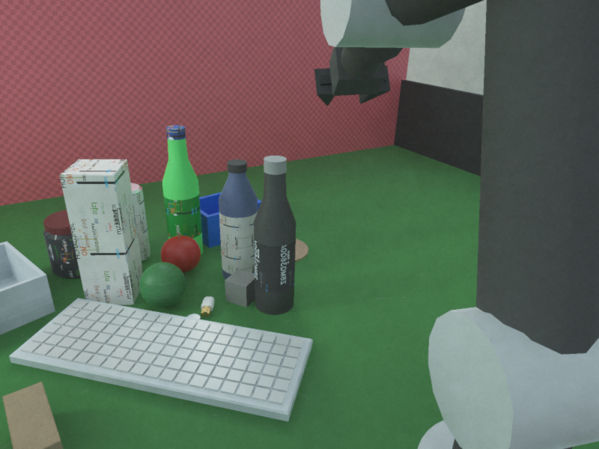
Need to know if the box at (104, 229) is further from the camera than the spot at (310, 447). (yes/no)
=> yes
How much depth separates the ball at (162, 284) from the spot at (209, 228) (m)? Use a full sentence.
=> In this image, the spot at (209, 228) is behind the ball at (162, 284) by roughly 0.192 m.
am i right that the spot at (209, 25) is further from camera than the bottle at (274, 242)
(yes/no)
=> yes
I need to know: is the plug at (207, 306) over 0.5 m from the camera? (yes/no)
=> yes
